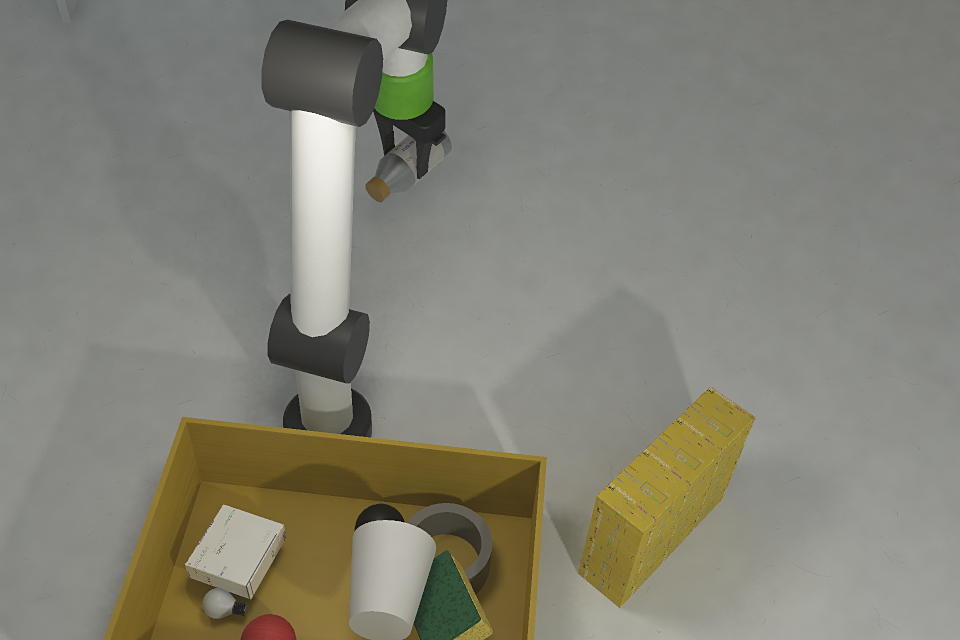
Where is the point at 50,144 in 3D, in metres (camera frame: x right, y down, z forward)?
(-0.657, -0.268, 1.646)

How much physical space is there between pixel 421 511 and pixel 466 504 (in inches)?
2.71

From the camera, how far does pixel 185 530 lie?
3.976 feet

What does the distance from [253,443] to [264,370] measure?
0.202m

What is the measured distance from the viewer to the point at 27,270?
1.470 meters

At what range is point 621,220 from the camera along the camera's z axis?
159.4 centimetres

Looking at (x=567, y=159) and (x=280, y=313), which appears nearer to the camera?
(x=280, y=313)

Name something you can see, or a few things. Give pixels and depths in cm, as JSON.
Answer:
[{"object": "bottle", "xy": [402, 168], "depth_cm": 132.3}, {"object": "cup", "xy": [388, 578], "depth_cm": 103.2}]

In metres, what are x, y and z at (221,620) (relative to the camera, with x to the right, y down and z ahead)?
(-0.275, 0.320, 1.144)

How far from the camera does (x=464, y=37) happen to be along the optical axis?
1.888 m

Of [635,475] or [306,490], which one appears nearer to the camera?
[635,475]

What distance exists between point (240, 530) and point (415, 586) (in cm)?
23.0

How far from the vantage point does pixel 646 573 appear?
1.183m

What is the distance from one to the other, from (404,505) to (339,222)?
1.202 feet

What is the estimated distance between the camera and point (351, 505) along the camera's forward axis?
1.245 metres

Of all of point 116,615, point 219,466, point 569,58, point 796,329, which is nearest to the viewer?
point 116,615

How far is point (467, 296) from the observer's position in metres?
1.477

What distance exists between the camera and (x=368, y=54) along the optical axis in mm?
965
